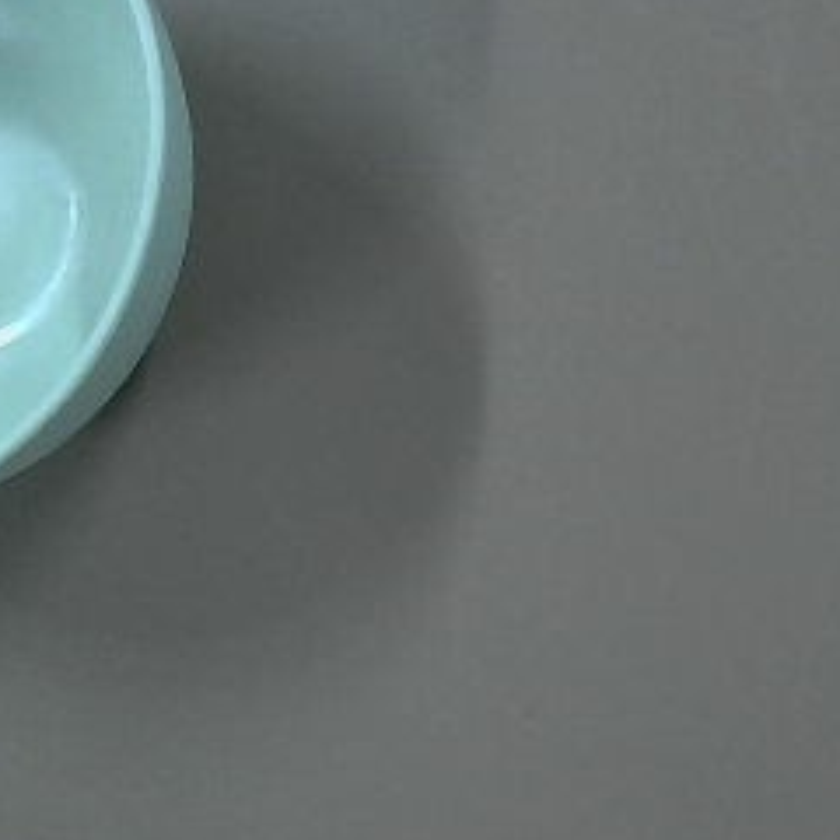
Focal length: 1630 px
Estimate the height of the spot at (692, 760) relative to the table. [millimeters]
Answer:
0 mm.
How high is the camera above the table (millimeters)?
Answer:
309 mm.
